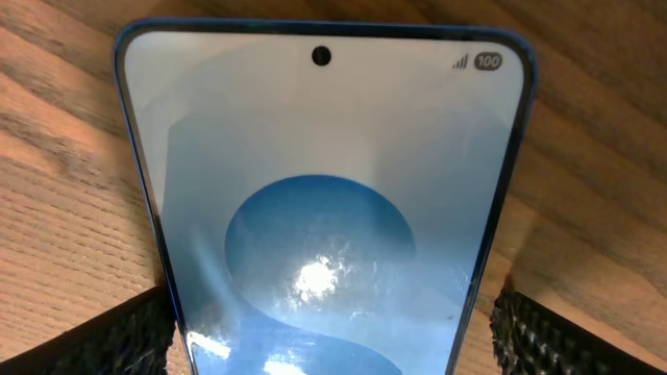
Kindly provide the distance between point <442, 175> and point <78, 355>. [inches] 3.1 inches
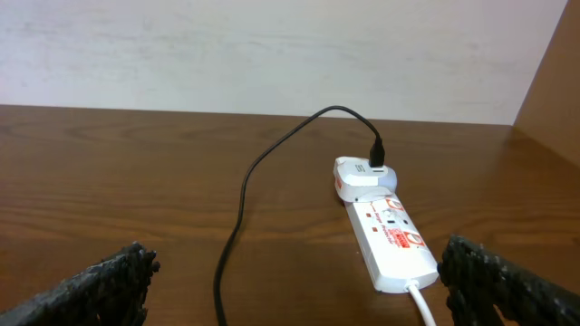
Kindly provide the distance between point <282, 116> and point <55, 18>. [inches] 17.1 inches
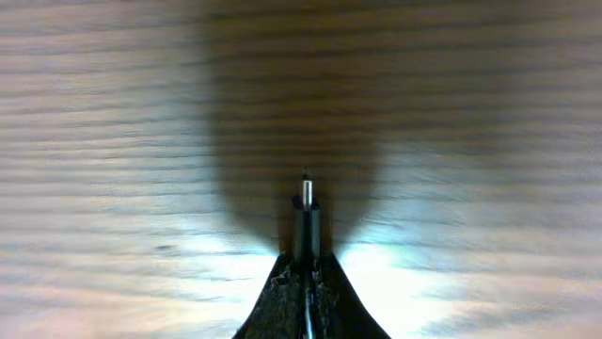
Kindly provide the distance between point <57, 202> and point <43, 258>. [inches] 1.1 inches
